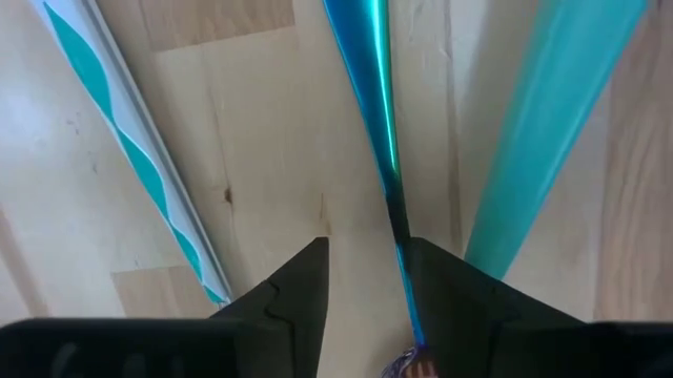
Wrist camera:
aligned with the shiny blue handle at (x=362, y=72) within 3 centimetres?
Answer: no
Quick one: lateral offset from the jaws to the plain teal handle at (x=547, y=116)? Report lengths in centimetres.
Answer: right by 5.0 centimetres
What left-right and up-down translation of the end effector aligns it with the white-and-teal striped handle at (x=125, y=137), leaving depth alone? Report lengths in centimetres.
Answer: left by 7.7 centimetres, up by 3.5 centimetres
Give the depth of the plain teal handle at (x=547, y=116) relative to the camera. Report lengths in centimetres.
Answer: approximately 9.7 centimetres
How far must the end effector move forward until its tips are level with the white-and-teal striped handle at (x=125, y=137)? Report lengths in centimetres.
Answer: approximately 1.0 centimetres
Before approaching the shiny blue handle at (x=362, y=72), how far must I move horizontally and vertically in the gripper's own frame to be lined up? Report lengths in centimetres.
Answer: left by 0.3 centimetres, up by 5.3 centimetres
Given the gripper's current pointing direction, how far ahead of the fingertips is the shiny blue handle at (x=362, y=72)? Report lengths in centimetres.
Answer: approximately 1.1 centimetres
